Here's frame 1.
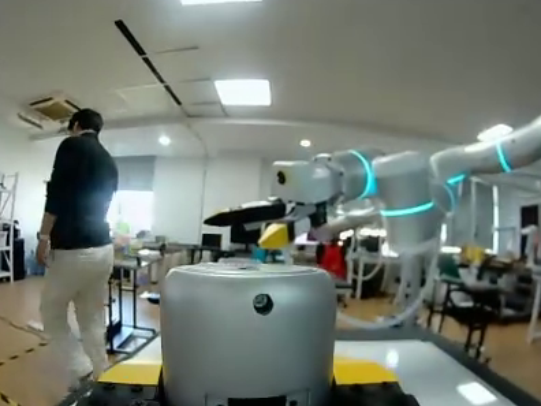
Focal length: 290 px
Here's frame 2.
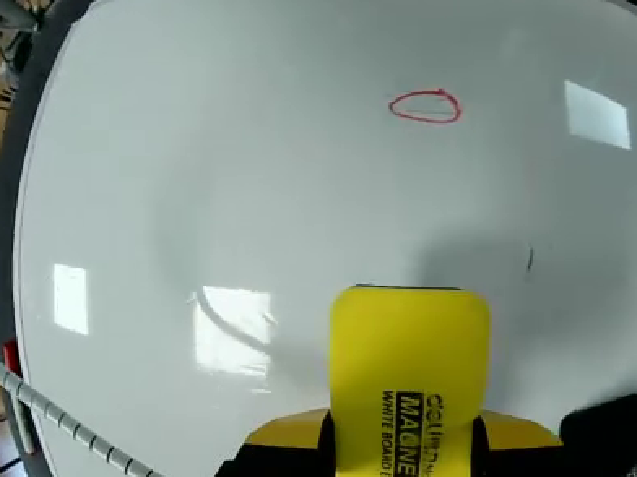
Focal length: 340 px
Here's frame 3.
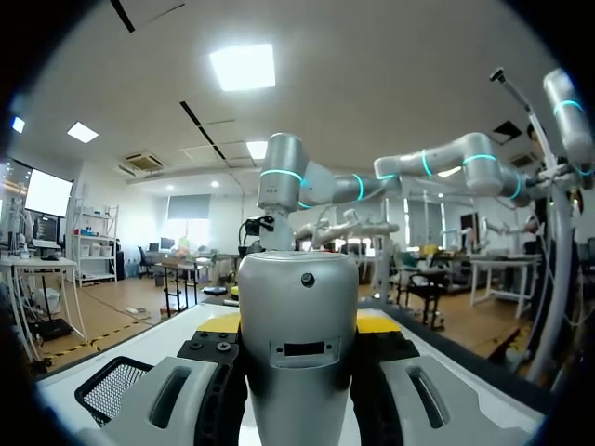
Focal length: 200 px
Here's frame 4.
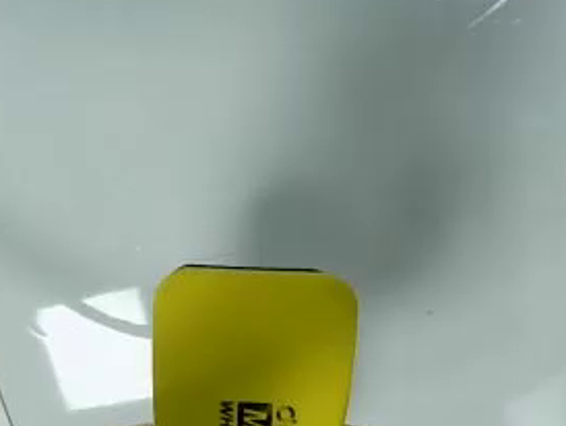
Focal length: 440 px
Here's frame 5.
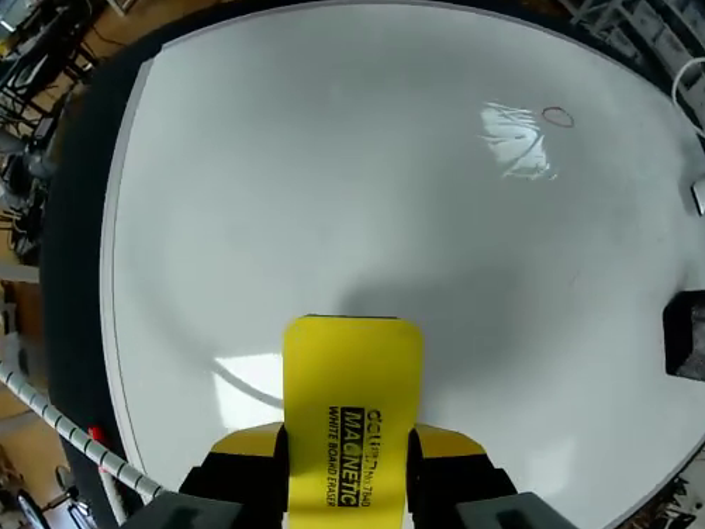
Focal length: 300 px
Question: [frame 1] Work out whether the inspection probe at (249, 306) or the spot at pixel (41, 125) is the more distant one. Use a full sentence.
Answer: Given the inspection probe at (249, 306) and the spot at pixel (41, 125), the farther one from the lens is the spot at pixel (41, 125).

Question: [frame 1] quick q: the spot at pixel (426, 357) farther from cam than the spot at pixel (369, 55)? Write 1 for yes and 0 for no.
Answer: 0

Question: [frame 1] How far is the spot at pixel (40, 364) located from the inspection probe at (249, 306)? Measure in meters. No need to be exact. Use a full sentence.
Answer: The spot at pixel (40, 364) and the inspection probe at (249, 306) are 2.2 m apart.

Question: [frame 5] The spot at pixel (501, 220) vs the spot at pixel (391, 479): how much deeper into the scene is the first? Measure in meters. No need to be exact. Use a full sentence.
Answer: The distance from the camera to the spot at pixel (501, 220) exceeds that to the spot at pixel (391, 479) by 0.1 m.

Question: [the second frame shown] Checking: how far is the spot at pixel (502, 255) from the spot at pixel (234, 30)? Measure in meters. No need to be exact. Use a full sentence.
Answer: distance from the spot at pixel (502, 255) to the spot at pixel (234, 30) is roughly 0.2 m

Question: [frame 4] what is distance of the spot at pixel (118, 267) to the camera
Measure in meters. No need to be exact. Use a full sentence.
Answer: Measured from the camera, the spot at pixel (118, 267) is 0.2 m away.

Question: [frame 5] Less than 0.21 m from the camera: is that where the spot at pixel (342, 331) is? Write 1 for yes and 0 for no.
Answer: 1

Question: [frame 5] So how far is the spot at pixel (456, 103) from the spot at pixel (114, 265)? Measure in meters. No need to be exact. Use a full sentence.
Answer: distance from the spot at pixel (456, 103) to the spot at pixel (114, 265) is roughly 0.3 m

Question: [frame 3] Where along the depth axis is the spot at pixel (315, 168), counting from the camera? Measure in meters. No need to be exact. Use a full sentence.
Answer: As far as I can tell, the spot at pixel (315, 168) is 0.5 m from the camera.

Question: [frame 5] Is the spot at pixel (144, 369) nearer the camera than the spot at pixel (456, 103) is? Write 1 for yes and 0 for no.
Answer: 1

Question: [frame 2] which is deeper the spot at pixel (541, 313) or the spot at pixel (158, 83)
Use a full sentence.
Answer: Of the spot at pixel (541, 313) and the spot at pixel (158, 83), the more distant from the viewpoint is the spot at pixel (158, 83).

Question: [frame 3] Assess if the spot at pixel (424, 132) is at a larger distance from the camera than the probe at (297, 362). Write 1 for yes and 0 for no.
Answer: 1

